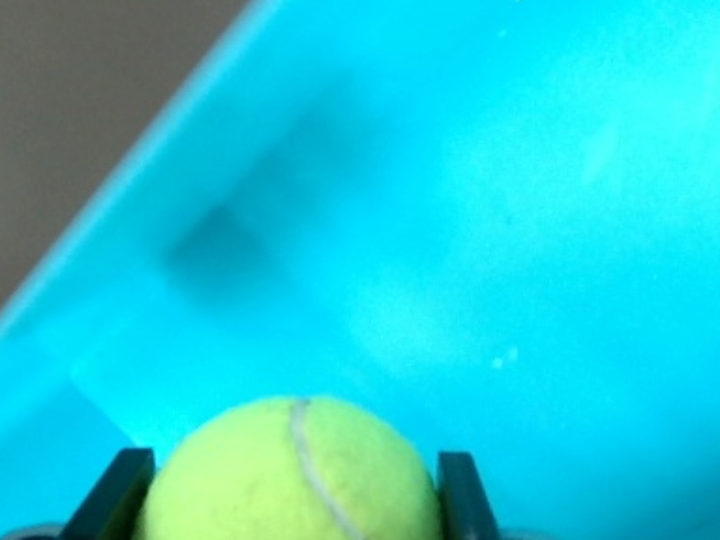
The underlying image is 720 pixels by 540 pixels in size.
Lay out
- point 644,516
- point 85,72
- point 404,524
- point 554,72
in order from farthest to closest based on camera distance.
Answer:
point 644,516 > point 85,72 > point 554,72 > point 404,524

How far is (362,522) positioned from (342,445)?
0.01m

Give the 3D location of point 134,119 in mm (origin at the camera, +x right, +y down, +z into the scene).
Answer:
(-81, -54, 256)

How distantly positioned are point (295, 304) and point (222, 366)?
44 millimetres

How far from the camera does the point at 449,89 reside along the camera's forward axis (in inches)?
8.99

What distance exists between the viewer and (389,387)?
278 mm

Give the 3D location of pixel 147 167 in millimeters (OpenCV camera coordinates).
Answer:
(-42, -20, 141)

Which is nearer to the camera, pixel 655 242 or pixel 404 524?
pixel 404 524

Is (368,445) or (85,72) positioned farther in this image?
(85,72)

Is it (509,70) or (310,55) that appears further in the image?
(509,70)

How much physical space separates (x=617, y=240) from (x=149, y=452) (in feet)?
0.53

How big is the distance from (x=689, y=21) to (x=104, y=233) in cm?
17.2

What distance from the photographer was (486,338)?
262 millimetres

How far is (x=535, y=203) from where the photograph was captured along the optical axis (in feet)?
0.78

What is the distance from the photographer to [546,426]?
0.891 feet

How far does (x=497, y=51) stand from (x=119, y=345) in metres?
0.19

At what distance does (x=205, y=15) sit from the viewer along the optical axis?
0.775 ft

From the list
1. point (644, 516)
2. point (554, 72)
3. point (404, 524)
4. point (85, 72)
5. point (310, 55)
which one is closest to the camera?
point (404, 524)

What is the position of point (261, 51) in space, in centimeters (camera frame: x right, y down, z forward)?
(-1.9, -4.1, 13.5)

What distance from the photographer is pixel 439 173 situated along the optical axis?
241 mm

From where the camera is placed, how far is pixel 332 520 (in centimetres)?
12.3

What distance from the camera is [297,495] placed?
125mm

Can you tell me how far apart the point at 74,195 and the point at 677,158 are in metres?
0.21
